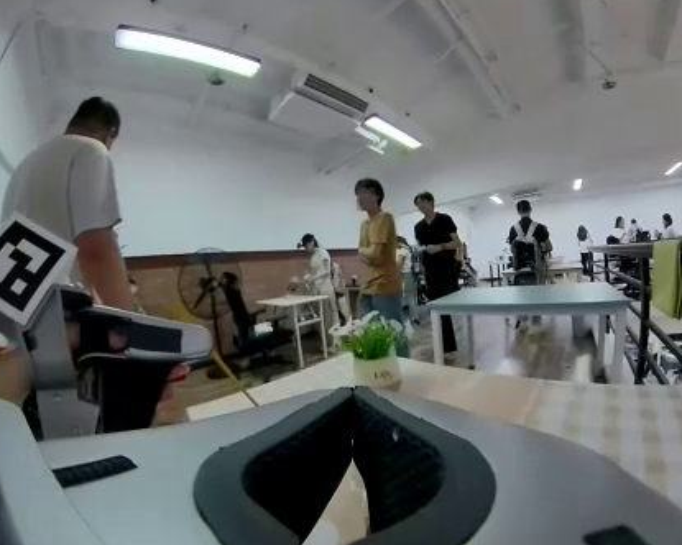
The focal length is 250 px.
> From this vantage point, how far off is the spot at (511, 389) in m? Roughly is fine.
about 0.4 m
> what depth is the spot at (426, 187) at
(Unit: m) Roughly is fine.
about 4.5 m
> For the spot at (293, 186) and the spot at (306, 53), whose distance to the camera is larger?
the spot at (293, 186)
